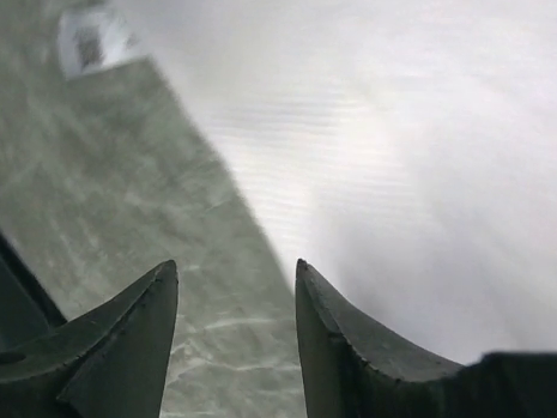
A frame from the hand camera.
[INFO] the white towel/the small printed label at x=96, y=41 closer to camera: white towel
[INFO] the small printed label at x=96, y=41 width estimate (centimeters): 3.3
